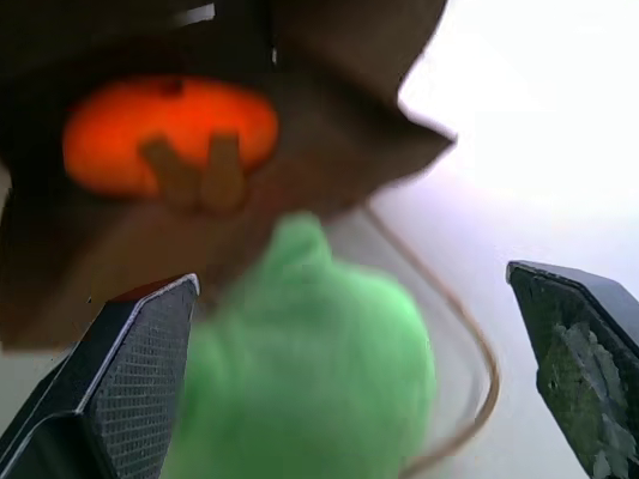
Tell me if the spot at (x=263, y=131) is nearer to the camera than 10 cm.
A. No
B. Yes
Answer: A
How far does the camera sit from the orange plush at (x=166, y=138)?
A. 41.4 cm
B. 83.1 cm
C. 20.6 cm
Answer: C
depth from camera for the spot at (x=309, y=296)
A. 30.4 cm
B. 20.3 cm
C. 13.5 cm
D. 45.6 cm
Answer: C
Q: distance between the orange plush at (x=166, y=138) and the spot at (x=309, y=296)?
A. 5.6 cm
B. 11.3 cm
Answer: B
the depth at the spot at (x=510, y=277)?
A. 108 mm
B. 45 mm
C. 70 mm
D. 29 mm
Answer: A
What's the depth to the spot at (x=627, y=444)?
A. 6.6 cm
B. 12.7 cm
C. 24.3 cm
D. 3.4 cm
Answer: A
